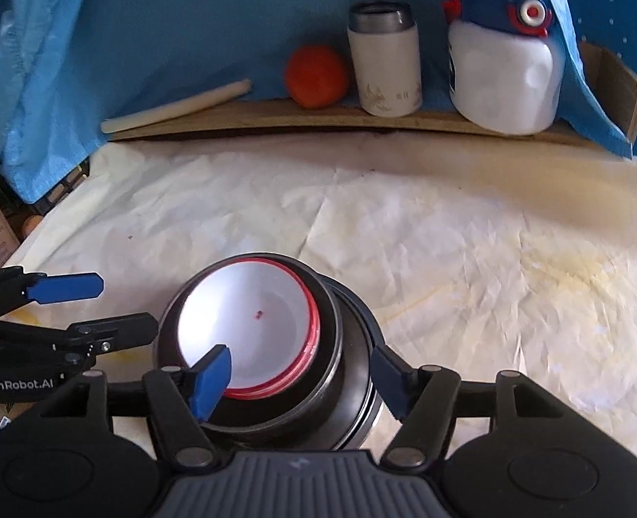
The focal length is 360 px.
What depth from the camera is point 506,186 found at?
323 millimetres

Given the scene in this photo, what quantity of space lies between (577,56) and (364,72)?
20.3cm

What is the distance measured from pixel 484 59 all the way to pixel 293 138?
9.71 inches

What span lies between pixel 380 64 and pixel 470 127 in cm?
10.6

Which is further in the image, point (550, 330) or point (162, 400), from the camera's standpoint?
point (550, 330)

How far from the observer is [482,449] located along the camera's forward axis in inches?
2.14

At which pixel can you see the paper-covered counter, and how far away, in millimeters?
(442, 244), 304 millimeters

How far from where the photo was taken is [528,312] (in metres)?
0.246

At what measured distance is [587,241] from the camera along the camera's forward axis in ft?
0.899

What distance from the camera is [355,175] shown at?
38.2 cm

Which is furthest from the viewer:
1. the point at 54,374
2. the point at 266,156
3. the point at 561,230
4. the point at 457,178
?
the point at 266,156

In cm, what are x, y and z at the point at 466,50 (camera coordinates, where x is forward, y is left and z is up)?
(25.3, -12.9, 17.9)

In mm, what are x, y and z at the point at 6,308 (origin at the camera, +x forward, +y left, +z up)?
(159, 194, -30)

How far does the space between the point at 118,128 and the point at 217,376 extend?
1.553 ft

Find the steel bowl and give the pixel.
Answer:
(335, 345)

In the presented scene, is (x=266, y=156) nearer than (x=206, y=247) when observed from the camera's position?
No

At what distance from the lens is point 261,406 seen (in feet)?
0.626

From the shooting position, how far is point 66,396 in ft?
0.222

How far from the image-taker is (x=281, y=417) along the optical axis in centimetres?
18.4
